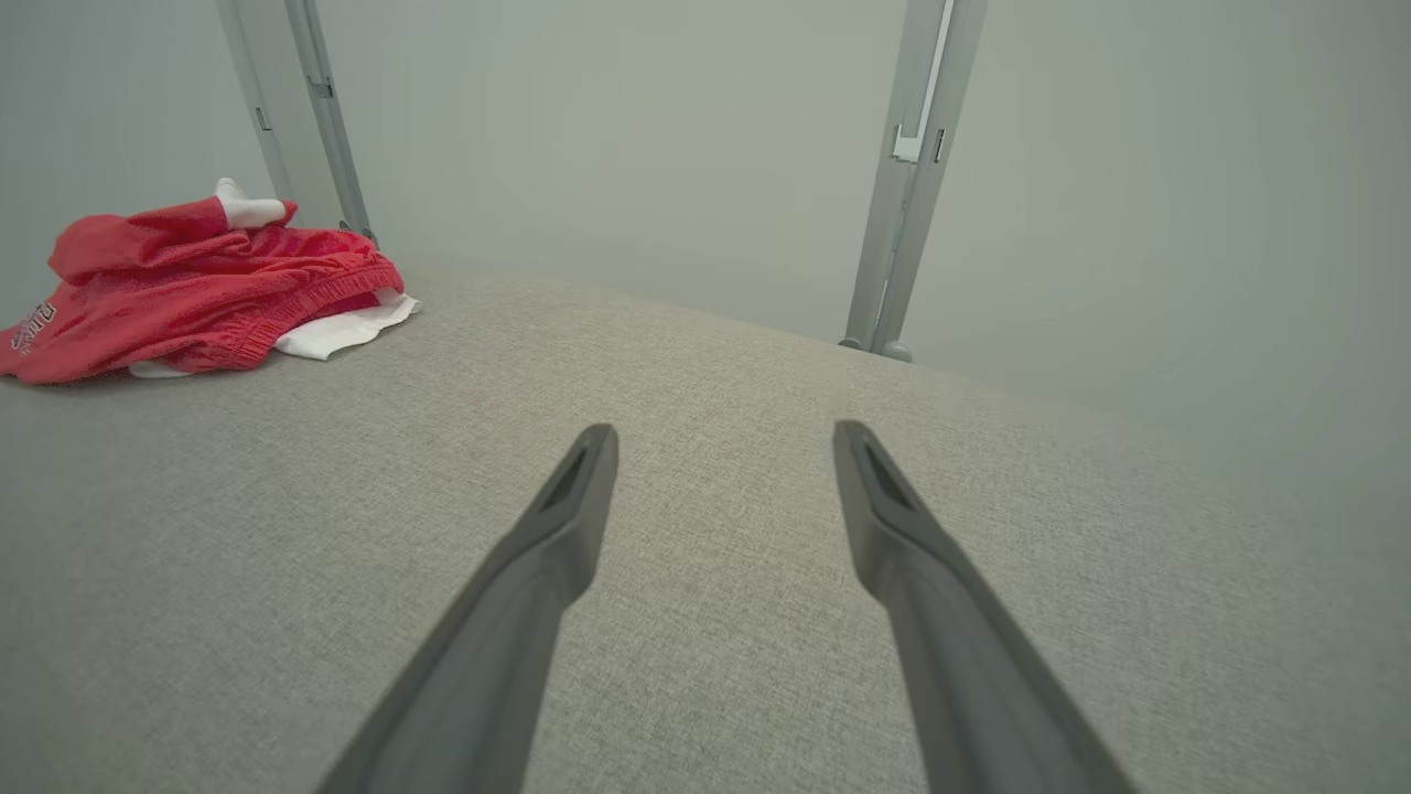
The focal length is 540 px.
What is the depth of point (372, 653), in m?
0.189
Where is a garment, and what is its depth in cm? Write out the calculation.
Location: (198, 298)
Opposite edges: (192, 203), (205, 372)
Apparent span = sqrt((205 - 192)^2 + (372 - 203)^2) = 169 px
Physical span ≈ 10.7 cm
Depth = focal length * physical span / apparent span = 540 * 10.7 / 169 = 34.2 cm
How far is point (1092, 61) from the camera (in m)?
0.484
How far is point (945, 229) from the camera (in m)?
0.596
